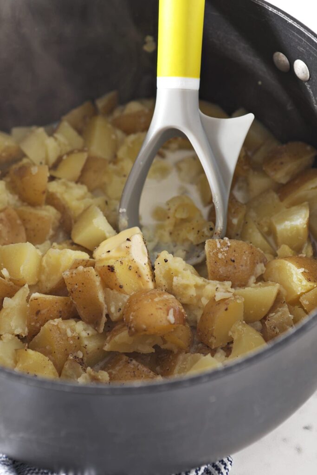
The direct distance between the boiled potato at (x=87, y=295) and pixel (x=270, y=330) works out to 4.5 in.
As the crow flies, pixel (x=237, y=279) to pixel (x=221, y=349) is 2.2 in.
The camera sees the boiled potato at (x=87, y=295) at a depth of 21.4 in.
From where the picture was taken, pixel (x=221, y=349) is about 20.8 in away.
